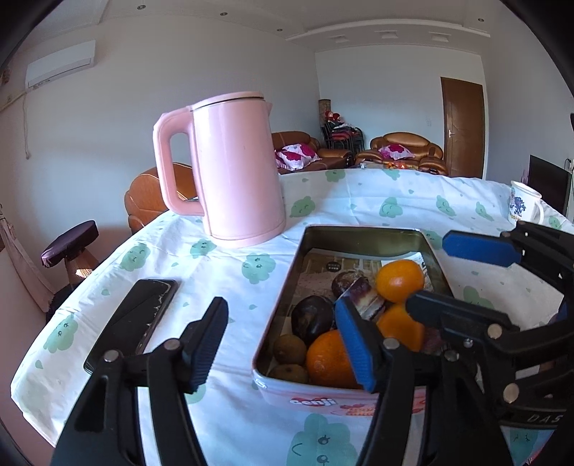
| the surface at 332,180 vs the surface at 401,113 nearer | The surface at 332,180. |
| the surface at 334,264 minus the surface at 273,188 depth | -71 millimeters. |
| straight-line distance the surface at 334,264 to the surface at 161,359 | 228 millimeters. |
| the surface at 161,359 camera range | 62 millimeters. |
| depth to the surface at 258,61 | 2498 millimeters. |
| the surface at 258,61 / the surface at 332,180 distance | 3427 millimeters. |
